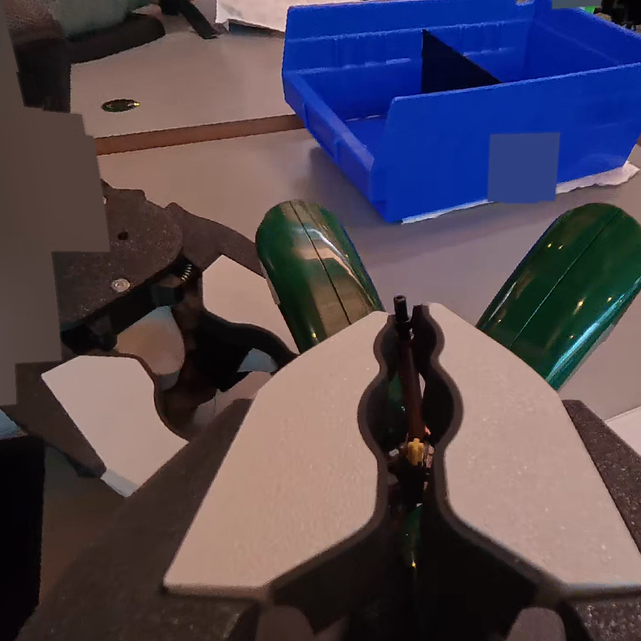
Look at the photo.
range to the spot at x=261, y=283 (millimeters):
216
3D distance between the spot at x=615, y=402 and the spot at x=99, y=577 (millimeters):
277
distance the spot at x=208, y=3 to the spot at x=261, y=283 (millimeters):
862
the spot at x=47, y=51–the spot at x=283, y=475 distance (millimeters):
135
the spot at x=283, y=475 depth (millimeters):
79
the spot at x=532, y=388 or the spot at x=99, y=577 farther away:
spot at x=532, y=388
